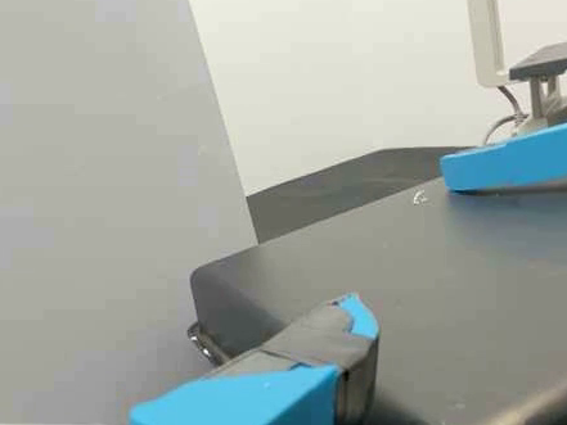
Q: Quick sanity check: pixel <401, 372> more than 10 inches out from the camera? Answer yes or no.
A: no
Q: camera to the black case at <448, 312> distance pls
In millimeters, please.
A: 215 millimeters
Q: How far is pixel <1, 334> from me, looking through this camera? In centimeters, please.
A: 31.2 centimeters
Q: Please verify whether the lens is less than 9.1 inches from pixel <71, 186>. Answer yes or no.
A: no
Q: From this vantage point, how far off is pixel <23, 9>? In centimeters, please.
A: 32.0 centimeters
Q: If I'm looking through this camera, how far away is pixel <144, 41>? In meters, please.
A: 0.353 meters
